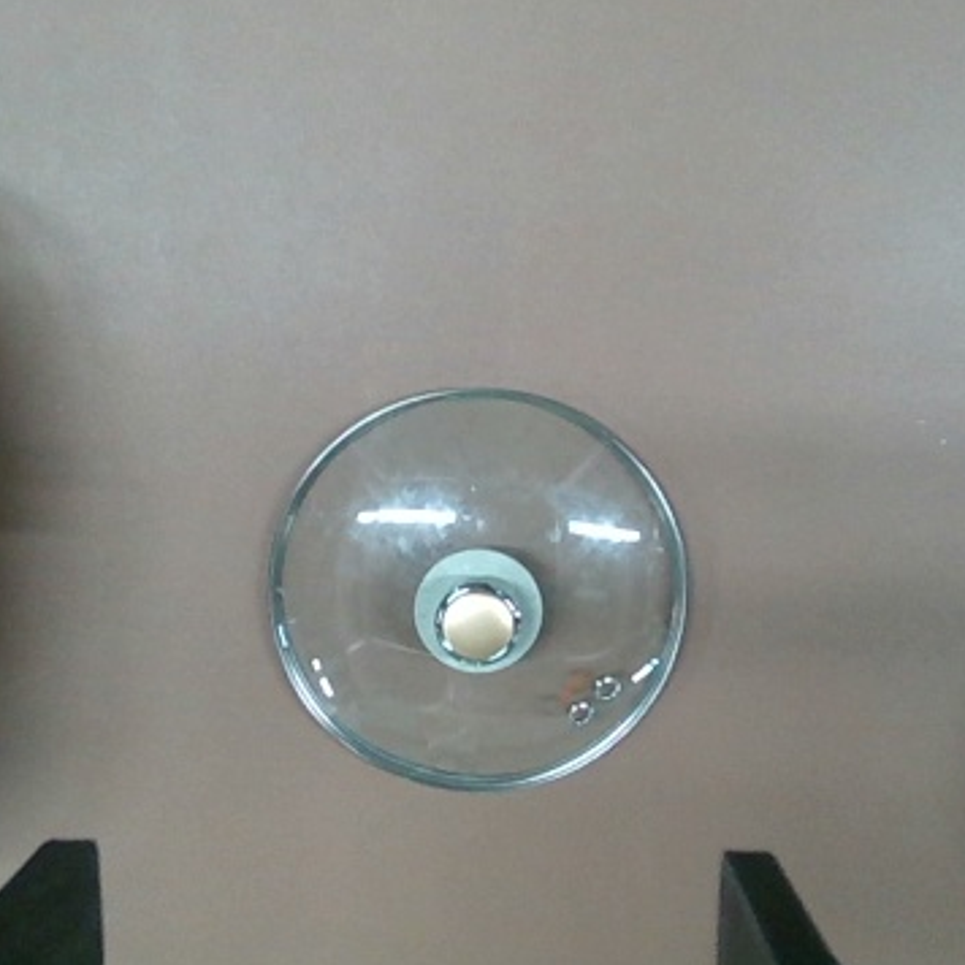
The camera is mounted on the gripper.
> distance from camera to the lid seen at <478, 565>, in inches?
Close to 22.7 inches.
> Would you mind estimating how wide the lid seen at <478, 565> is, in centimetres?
It's about 23.9 centimetres across.
